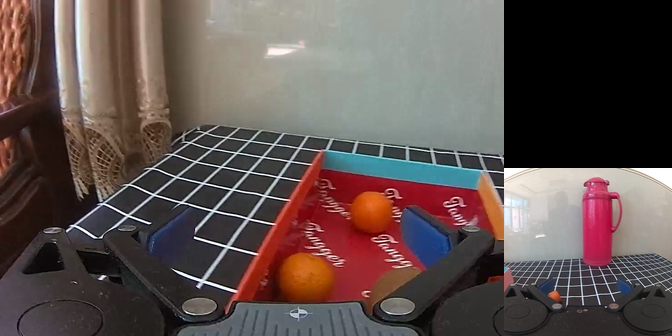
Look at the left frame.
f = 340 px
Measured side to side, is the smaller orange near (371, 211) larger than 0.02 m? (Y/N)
Y.
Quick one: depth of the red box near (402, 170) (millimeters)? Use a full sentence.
From the viewpoint of this photo, the red box near (402, 170) is 320 mm away.
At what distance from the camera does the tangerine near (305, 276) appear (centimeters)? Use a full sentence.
In this image, the depth of the tangerine near (305, 276) is roughly 20.2 cm.
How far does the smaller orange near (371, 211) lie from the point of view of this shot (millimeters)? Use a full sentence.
The smaller orange near (371, 211) is at a depth of 287 mm.
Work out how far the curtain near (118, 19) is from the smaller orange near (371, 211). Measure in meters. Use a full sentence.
The direct distance between the curtain near (118, 19) and the smaller orange near (371, 211) works out to 0.511 m.
